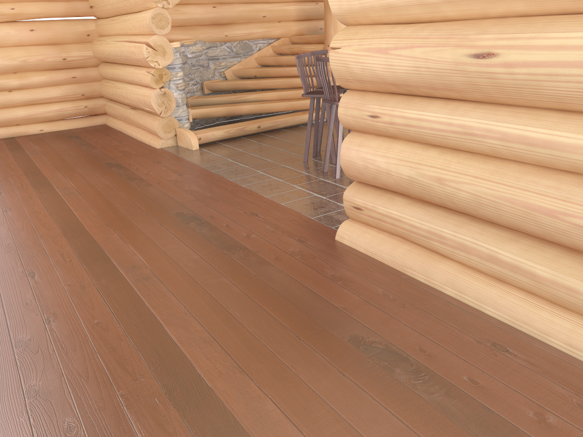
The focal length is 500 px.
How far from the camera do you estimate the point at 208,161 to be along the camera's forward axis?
680 centimetres

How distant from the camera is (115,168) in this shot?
22.0ft

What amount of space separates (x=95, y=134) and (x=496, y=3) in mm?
7960

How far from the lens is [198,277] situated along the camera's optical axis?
3619 millimetres

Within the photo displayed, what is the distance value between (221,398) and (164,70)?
6.05 meters

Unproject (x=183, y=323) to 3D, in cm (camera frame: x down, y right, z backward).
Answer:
(64, -66, -307)

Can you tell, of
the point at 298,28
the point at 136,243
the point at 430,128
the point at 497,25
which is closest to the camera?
the point at 497,25

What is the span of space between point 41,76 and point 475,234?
887 cm

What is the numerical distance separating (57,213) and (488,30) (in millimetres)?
4301

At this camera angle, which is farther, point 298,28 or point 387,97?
point 298,28

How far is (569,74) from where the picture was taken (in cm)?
232

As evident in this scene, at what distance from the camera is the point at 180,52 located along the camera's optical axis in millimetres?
8469

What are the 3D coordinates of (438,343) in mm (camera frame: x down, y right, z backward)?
(681, 798, -2738)

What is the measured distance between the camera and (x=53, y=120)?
967cm

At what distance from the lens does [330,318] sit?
3.03 m

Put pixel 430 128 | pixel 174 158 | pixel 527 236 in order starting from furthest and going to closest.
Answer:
1. pixel 174 158
2. pixel 430 128
3. pixel 527 236

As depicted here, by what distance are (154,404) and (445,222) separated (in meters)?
2.04

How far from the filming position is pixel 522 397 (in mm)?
2325

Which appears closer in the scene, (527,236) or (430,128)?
(527,236)

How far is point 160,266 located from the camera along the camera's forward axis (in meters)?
3.83

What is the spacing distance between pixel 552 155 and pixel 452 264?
3.29 feet

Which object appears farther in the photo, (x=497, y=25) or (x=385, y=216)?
(x=385, y=216)

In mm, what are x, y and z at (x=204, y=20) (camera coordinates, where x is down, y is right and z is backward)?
(-3436, -1508, -8770)
